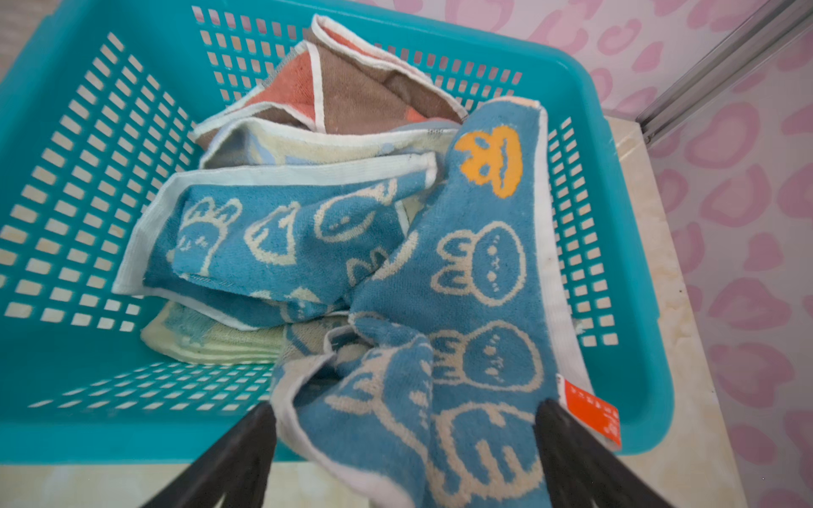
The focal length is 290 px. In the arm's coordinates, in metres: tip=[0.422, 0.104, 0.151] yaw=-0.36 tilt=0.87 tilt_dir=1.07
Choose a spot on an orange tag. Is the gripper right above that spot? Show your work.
Orange tag: pixel (590, 409)
Where the gripper would land: (395, 412)
Offset right in the picture: about 0.091 m
Offset up in the picture: about -0.002 m
Picture right, in the arm's axes = (cos(yaw), sin(yaw)) = (cos(-0.36), sin(-0.36)) = (0.936, -0.352)
Picture up, in the arm's axes = (-sin(yaw), cos(yaw)) = (0.352, 0.936)
Move = offset right * picture right + offset up * picture up = 0.091 * (0.936, -0.352) + (-0.002) * (0.352, 0.936) = (0.084, -0.034) m
New position = tip + move = (0.422, 0.104) + (0.084, -0.034) = (0.506, 0.070) m
Distance to move = sqrt(0.084^2 + (-0.034)^2) = 0.091 m
Lined up (within 0.02 m)? 0.091 >= 0.02, so no
